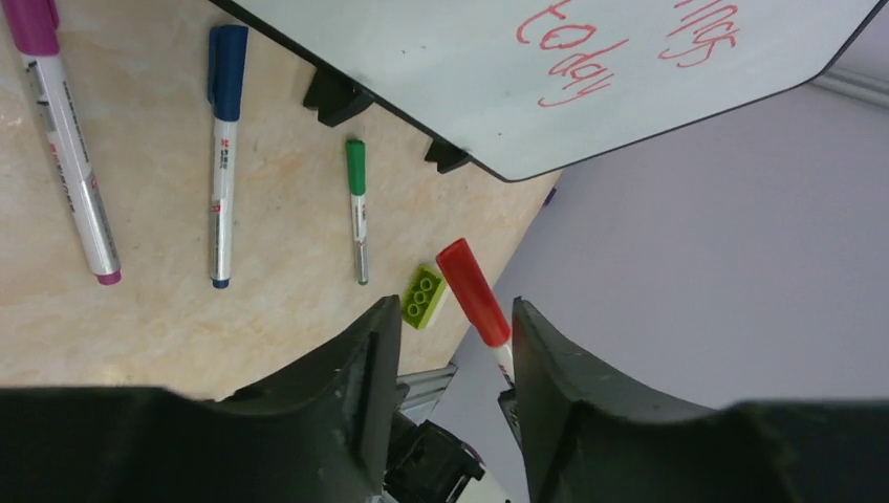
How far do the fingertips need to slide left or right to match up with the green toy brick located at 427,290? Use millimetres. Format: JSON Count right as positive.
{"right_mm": -27}
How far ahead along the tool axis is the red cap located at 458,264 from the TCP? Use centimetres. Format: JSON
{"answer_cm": 1.2}
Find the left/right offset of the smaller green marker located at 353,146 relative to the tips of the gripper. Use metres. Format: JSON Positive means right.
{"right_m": -0.064}
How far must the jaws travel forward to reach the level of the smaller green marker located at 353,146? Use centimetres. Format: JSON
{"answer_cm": 16.1}
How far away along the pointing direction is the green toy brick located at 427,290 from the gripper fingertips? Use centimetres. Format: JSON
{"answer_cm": 20.4}
